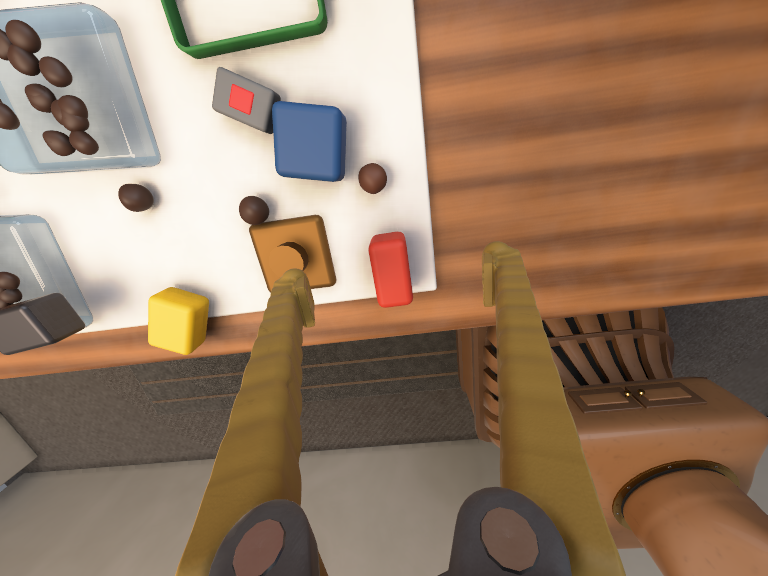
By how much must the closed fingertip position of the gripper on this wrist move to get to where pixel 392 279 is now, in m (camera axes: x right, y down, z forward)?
(0.000, -0.001, 0.057)

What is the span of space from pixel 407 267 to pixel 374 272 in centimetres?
3.5

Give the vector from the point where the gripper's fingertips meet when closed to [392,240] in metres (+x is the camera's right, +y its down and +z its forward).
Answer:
(0.000, -0.040, 0.047)

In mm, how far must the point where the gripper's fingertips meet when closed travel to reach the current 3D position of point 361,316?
158

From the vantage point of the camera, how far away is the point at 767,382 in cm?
125.4

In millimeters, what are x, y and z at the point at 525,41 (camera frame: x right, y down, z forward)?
(135, -234, 263)

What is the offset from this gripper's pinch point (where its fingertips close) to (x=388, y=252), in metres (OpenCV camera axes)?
(-0.004, -0.027, 0.046)

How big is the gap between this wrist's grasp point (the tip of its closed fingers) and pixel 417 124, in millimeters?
170

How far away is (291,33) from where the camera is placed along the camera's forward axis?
0.250 metres

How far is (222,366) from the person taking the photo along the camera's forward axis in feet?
4.268

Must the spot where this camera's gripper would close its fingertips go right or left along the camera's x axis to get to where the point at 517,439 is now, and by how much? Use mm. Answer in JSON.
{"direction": "right", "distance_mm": 24}

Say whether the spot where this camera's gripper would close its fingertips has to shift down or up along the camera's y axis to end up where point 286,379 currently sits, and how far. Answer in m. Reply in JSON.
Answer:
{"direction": "down", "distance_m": 0.045}

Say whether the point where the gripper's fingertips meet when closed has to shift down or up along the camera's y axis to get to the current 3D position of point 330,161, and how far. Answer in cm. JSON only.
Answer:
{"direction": "up", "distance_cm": 11.2}

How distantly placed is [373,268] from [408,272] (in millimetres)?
37

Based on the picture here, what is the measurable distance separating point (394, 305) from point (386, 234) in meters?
0.080

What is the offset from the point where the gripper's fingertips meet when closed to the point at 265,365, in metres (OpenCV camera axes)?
(-0.058, 0.040, -0.119)

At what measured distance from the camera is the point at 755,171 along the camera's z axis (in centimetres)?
29.8

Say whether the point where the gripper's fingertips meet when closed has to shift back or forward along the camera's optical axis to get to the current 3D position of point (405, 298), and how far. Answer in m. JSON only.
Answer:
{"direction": "forward", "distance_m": 0.065}

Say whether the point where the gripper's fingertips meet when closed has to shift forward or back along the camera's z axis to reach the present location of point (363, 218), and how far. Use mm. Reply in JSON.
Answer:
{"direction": "forward", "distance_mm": 88}

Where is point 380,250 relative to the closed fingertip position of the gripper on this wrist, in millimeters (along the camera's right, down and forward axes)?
(-12, -29, 46)
